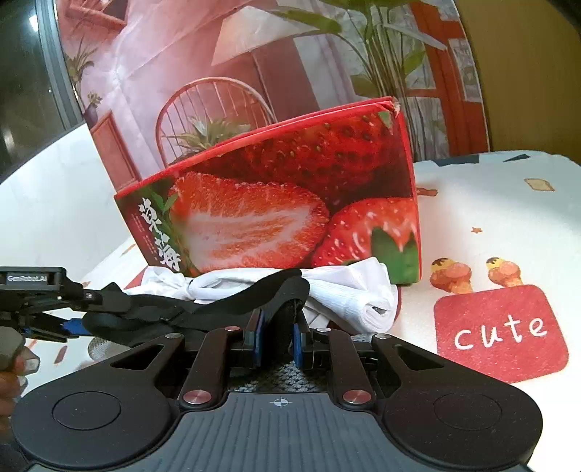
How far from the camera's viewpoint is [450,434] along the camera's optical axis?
3.8 centimetres

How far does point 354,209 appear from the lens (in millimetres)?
169

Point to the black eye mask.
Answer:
(232, 301)

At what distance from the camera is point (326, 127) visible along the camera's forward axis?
14.5 centimetres

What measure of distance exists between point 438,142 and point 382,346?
0.591 meters

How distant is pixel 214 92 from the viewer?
601 mm

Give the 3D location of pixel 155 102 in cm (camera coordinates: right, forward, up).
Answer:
(-36.7, 66.2, 45.2)

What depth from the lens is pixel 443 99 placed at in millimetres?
432

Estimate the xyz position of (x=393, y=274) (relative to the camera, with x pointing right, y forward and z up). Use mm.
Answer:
(83, 184, -15)

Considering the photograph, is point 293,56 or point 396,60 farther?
point 293,56

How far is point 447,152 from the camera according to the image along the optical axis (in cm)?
49.1

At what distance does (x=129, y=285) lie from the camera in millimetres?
376

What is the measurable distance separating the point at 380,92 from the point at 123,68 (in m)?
0.769

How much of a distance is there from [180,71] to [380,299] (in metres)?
0.756

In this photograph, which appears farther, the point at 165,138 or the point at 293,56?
the point at 165,138

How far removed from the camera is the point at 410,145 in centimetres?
52.4

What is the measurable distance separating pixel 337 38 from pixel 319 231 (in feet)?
1.720

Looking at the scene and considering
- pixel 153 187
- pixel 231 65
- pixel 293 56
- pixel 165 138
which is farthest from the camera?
pixel 165 138
